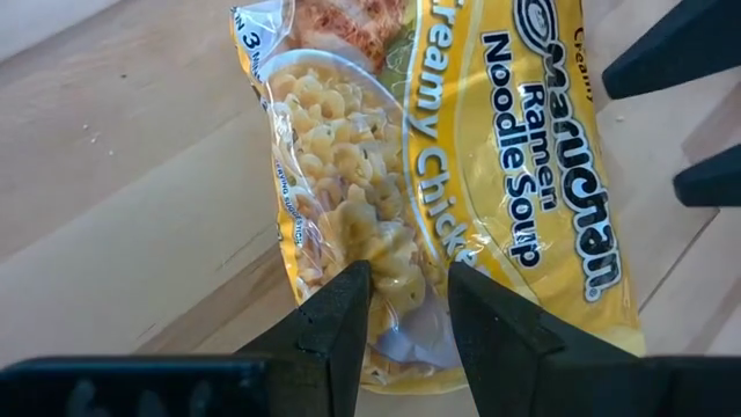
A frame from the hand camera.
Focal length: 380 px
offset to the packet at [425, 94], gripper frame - right 0.003 m, then up 0.051 m, then forward 0.000 m
